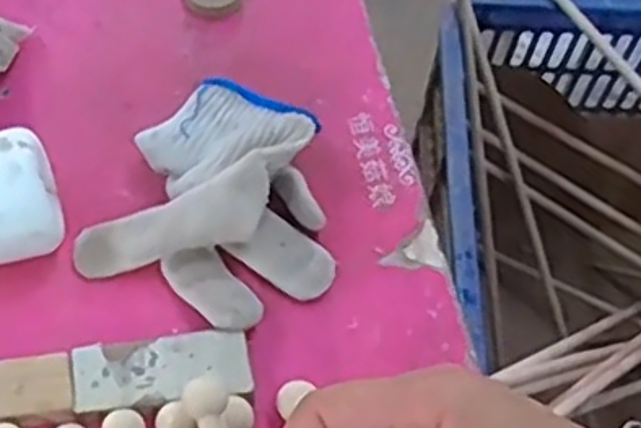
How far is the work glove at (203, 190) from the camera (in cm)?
46.1
